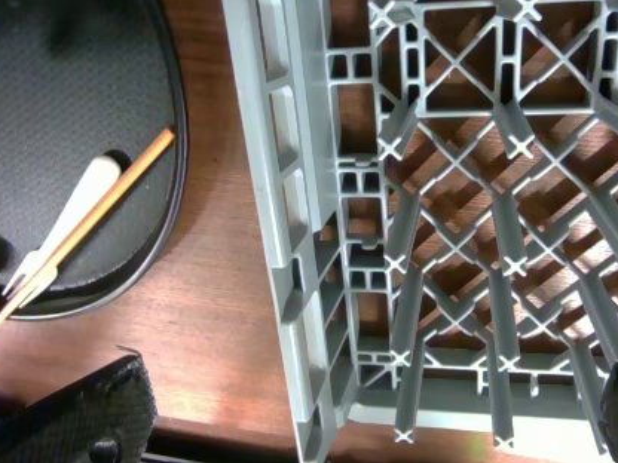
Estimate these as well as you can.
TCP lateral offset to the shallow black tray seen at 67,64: 20.1 cm left
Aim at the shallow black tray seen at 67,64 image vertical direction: up
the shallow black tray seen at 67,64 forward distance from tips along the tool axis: 24.2 cm
